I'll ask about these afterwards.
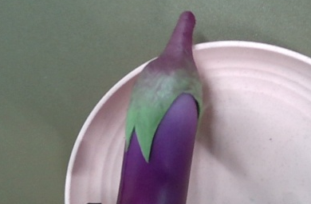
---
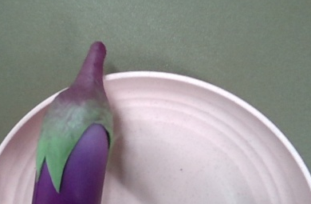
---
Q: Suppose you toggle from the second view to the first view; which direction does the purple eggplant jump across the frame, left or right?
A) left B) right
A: B) right
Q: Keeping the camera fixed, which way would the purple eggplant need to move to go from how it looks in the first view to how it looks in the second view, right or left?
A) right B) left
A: B) left
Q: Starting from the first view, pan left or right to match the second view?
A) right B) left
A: A) right
